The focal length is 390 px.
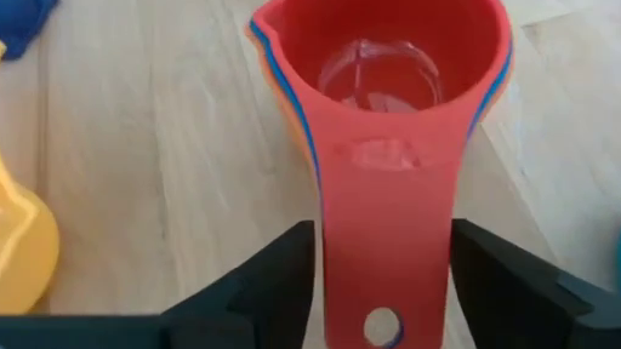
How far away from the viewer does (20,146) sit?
0.181 metres

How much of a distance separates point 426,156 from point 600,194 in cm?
10.6

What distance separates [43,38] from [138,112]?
0.074 meters

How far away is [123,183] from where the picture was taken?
6.66 inches

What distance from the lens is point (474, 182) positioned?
6.17 inches

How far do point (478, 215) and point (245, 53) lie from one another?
13.1cm

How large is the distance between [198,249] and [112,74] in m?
0.101

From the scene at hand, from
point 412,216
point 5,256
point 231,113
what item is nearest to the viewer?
point 412,216

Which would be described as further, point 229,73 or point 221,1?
point 221,1

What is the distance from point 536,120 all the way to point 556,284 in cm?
12.5

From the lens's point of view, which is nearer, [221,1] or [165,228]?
[165,228]

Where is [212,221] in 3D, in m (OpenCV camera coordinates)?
(-0.038, 0.018, 0.159)

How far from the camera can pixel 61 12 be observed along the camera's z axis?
21.4 centimetres

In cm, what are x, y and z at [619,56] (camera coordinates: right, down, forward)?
(15.1, -5.8, 17.8)

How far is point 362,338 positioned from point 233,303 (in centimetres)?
4.6

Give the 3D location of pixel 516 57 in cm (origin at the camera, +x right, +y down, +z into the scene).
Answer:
(10.0, -5.7, 18.2)

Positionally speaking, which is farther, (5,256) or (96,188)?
(96,188)

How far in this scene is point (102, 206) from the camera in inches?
6.51

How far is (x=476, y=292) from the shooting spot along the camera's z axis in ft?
0.282

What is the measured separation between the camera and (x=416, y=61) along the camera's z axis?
0.460ft

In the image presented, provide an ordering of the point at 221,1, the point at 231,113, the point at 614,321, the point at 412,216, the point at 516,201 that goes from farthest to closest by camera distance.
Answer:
the point at 221,1 > the point at 231,113 > the point at 516,201 > the point at 412,216 > the point at 614,321

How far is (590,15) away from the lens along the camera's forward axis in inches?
7.48

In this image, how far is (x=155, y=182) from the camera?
168mm
